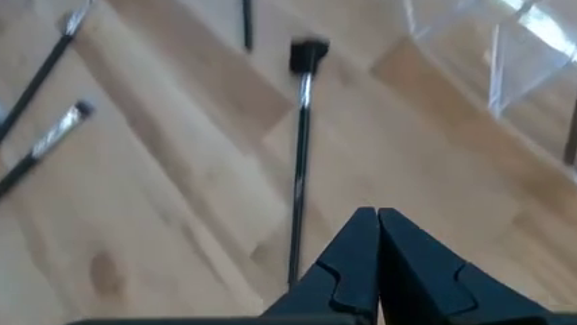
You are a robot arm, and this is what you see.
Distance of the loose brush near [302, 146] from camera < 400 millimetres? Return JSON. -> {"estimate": true}
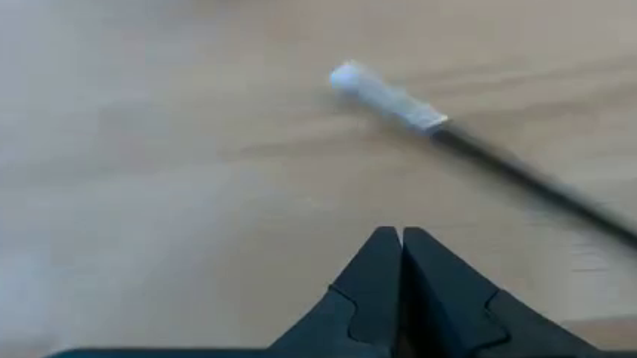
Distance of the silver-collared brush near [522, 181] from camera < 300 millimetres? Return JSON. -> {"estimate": true}
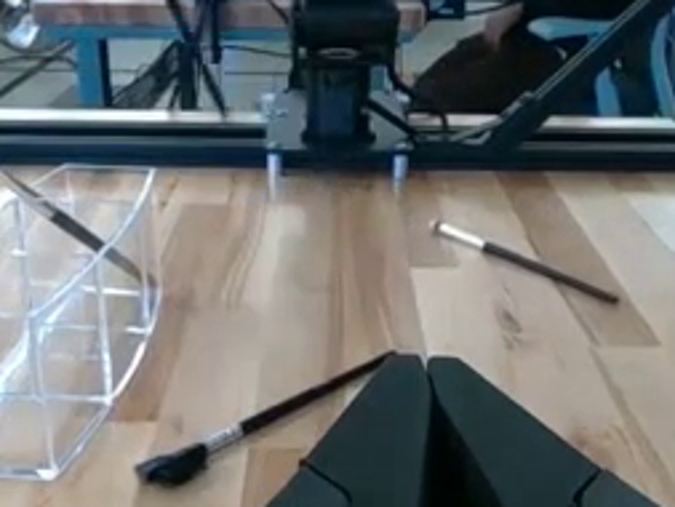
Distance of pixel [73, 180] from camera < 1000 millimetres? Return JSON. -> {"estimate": true}
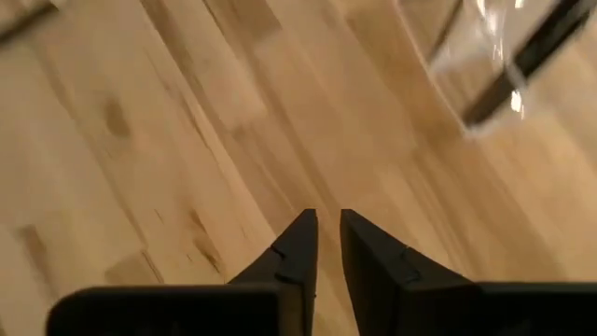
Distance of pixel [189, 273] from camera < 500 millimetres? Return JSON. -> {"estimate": true}
